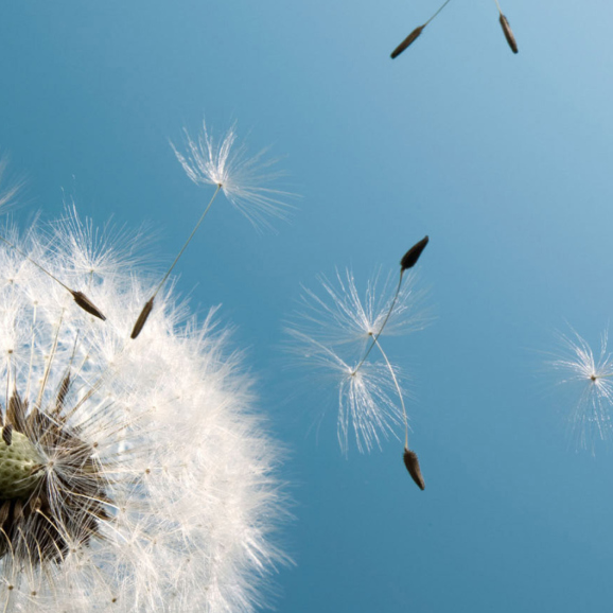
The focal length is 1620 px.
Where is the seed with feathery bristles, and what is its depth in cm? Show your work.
Location: (230, 181)
Edges: (129, 336), (247, 149)
Apparent size = sqrt((247 - 129)^2 + (336 - 149)^2) = 221 px
Physical size ≈ 1.6 cm
Depth = focal length * physical size / apparent size = 1620 * 1.6 / 221 = 11.7 cm
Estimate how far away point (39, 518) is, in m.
0.107
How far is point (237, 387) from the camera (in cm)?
11.7
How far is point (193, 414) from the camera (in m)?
0.113
